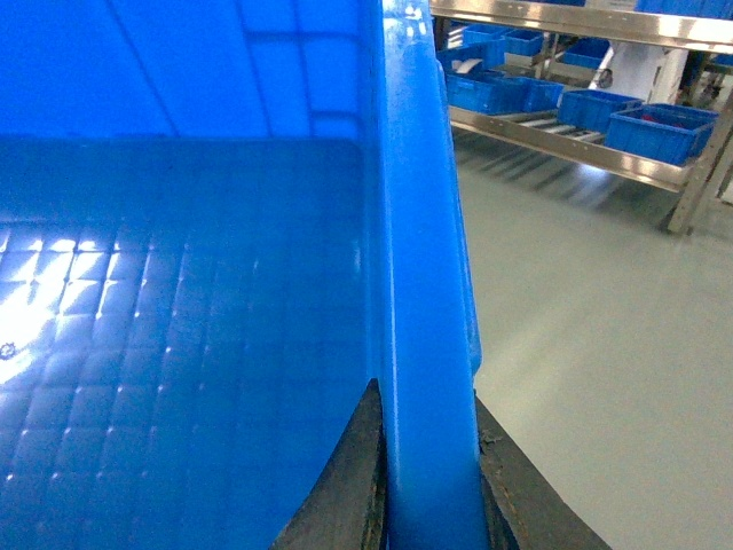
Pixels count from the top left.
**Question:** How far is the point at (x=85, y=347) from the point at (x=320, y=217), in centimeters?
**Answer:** 14.8 centimeters.

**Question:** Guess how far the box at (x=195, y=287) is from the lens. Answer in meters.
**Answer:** 0.264 meters.

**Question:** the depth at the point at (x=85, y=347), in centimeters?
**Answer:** 24.8 centimeters.

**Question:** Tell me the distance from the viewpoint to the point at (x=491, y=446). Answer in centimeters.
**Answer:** 7.7 centimeters.

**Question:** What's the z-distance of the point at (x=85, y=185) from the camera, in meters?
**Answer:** 0.300 meters.

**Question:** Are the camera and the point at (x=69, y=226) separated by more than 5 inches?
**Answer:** Yep.

